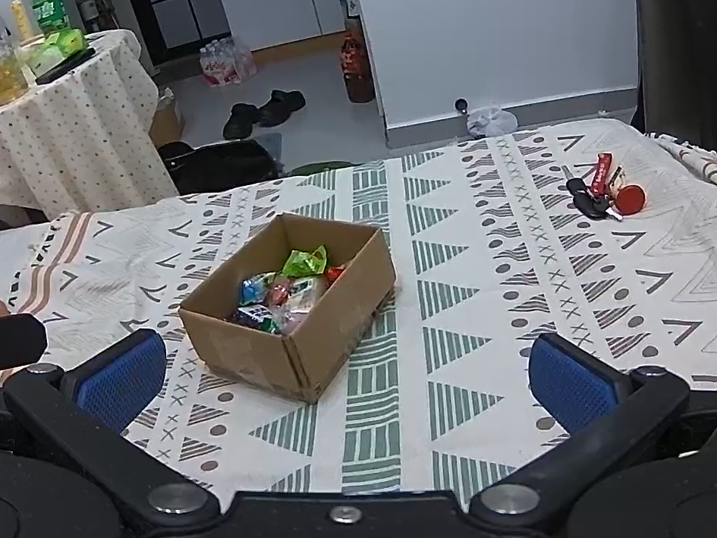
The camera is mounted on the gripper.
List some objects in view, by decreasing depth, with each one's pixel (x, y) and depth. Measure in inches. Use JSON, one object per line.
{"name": "brown cardboard box", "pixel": [167, 126], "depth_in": 92.9}
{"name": "black shoe", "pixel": [281, 105], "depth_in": 92.4}
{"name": "black shoe", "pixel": [241, 121], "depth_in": 90.2}
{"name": "green snack packet", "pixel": [300, 263], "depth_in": 27.7}
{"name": "brown cardboard box", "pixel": [302, 365], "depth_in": 20.7}

